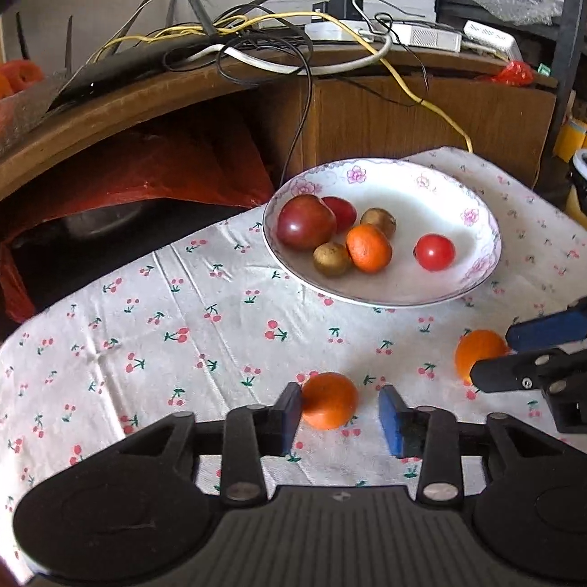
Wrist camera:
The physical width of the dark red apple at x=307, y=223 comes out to 3.9 cm.
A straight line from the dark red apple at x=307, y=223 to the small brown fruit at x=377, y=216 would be 6.0 cm long.
